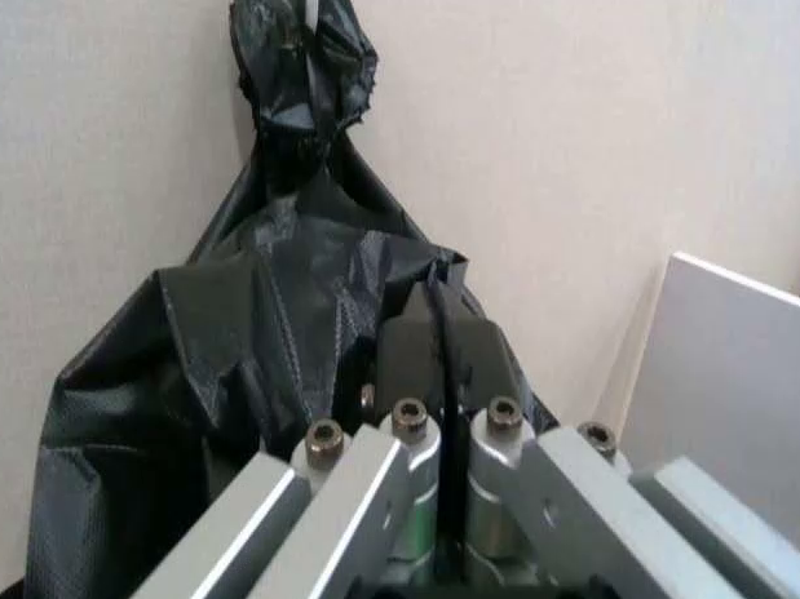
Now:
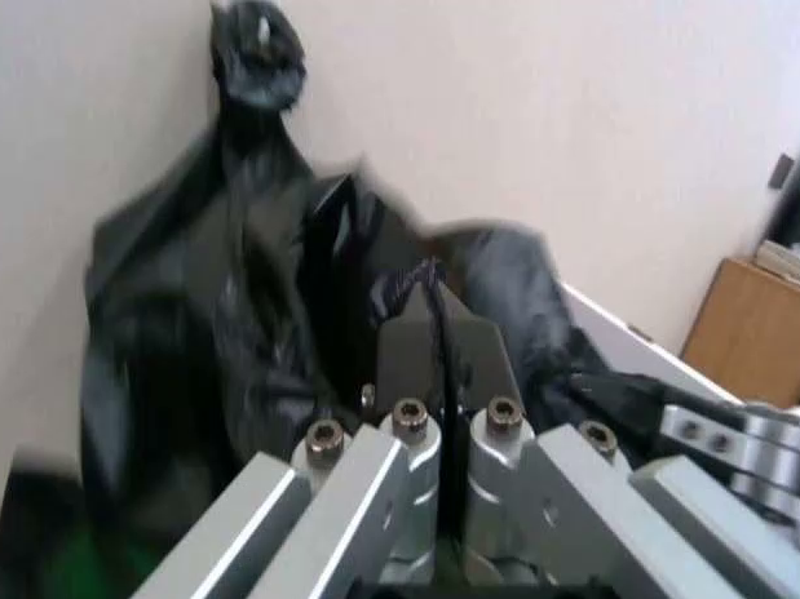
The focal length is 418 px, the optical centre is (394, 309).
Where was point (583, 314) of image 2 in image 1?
[733, 296]
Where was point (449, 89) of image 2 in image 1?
[551, 45]
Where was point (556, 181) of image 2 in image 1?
[677, 133]
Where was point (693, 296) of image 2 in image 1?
out of view
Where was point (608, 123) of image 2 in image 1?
[735, 40]
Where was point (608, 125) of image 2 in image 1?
[735, 44]
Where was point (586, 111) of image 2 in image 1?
[710, 32]
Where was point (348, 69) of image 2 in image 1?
[424, 48]
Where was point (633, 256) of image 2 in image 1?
[760, 200]
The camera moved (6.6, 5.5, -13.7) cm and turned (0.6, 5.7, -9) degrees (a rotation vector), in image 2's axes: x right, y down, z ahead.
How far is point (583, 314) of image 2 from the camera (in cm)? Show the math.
Match in image 1: (733, 296)
Lens distortion: small
Corrected for the turn = (733, 296) rotated by (-0.6, -5.7, 9) degrees = (667, 347)
Shift in x = 667 - 583 = 84 px
Pixels from centre = 667 - 394 = 273 px
Depth = (focal length · move right - pixels from centre · move ahead) / shift = (418 · 6.6 - 273 · (-13.7)) / 84 = (2758.8 - (-3740.1)) / 84 = 6498.9 / 84 = 77.4 cm
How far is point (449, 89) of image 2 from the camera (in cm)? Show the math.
Match in image 1: (551, 45)
Lens distortion: small, but non-square pixels can throw off triangulation
Estimated depth ≈ 55.4 cm
